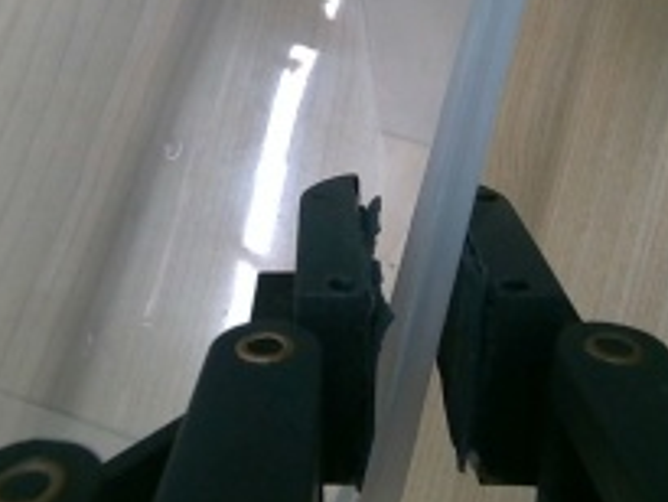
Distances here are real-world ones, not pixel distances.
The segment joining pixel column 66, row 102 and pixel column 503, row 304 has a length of 156 mm.
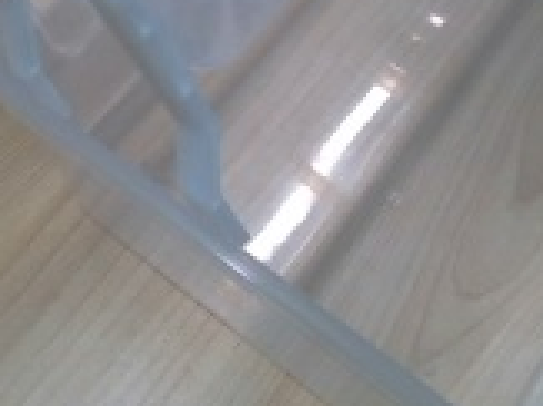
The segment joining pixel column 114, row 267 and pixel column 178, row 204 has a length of 33 mm.
